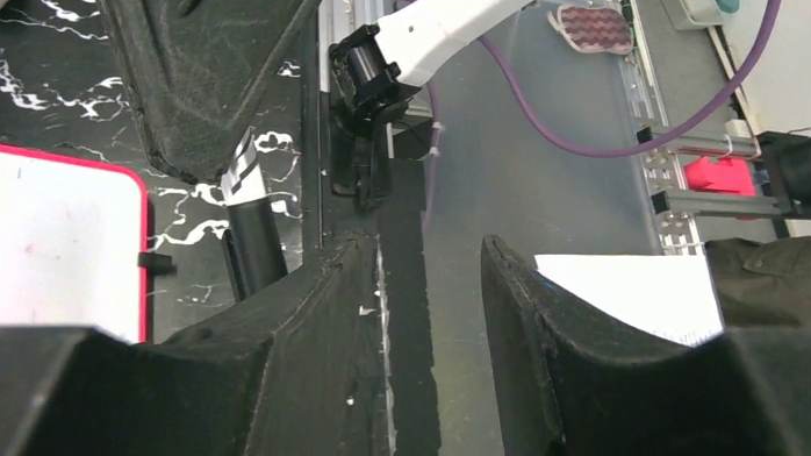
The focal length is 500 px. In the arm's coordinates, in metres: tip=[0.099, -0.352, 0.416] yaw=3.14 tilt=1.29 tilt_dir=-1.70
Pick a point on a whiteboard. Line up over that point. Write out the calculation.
Whiteboard: pixel (47, 212)
Where the gripper would land: (255, 342)
Offset right in the picture: about -0.180 m
Offset up in the picture: about 0.087 m
Picture right, in the arm's axes = (cos(yaw), sin(yaw)) = (cos(3.14), sin(3.14)) = (-1.000, 0.002)
Picture up, in the arm's axes = (-sin(yaw), cos(yaw)) = (-0.002, -1.000)
Move = offset right * picture right + offset up * picture up = -0.180 * (-1.000, 0.002) + 0.087 * (-0.002, -1.000) = (0.180, -0.087) m
Goal = tip + move = (0.099, -0.352) + (0.180, -0.087) = (0.279, -0.439) m
Distance to move = sqrt(0.180^2 + (-0.087)^2) = 0.200 m
Lined up before moving (within 0.02 m)? 0.200 >= 0.02, so no
